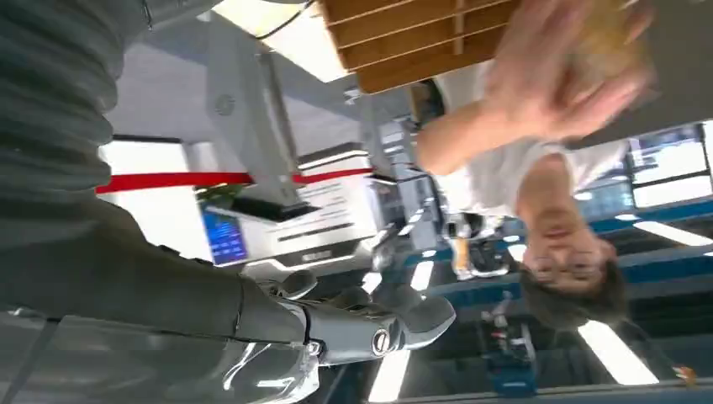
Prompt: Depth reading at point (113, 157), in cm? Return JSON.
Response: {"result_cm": 293}

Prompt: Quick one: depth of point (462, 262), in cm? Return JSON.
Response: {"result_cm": 224}

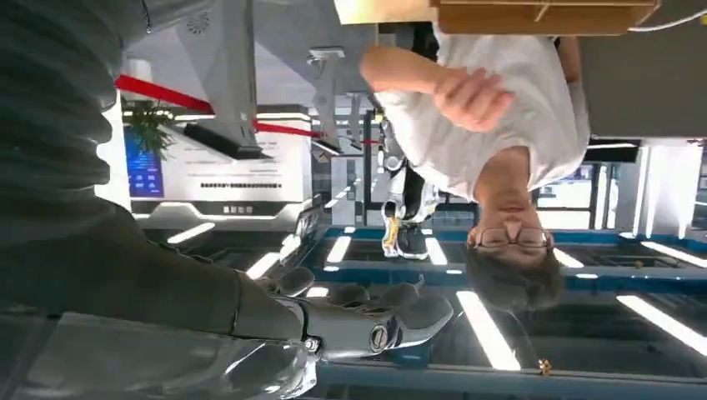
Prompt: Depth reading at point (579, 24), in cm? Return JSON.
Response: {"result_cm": 36}

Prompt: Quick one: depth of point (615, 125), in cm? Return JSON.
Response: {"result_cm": 39}

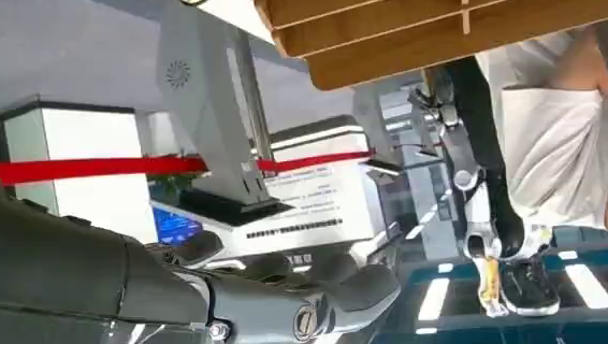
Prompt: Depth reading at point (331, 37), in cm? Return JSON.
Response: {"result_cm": 28}

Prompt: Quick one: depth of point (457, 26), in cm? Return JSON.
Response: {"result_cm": 29}

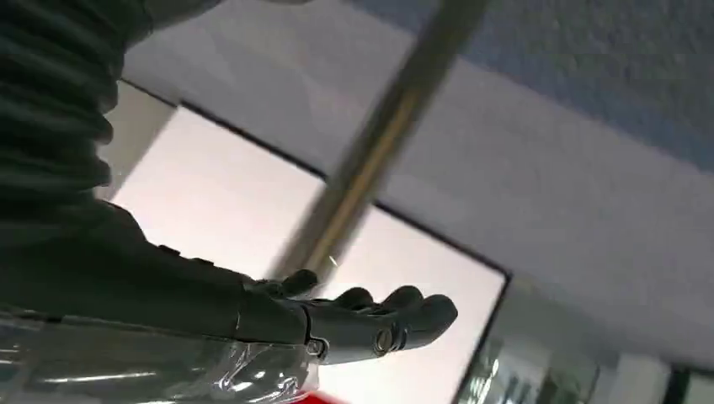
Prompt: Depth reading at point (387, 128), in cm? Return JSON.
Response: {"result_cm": 44}

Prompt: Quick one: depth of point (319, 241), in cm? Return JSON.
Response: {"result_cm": 38}

